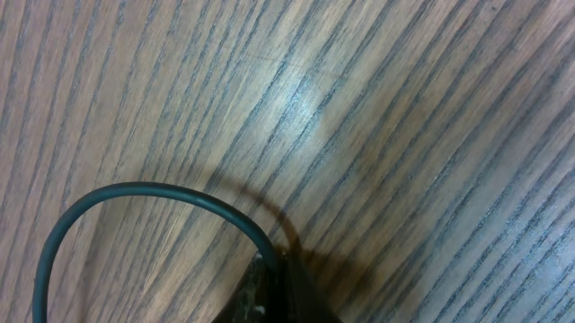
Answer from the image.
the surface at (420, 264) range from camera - 8.8 centimetres.
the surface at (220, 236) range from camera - 10.3 centimetres.
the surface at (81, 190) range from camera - 11.6 centimetres.
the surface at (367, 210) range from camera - 9.0 centimetres.
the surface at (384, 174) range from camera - 8.7 centimetres.
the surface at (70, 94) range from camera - 11.2 centimetres.
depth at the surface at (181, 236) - 10.7 centimetres.
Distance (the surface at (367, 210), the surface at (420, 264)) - 2.2 centimetres.
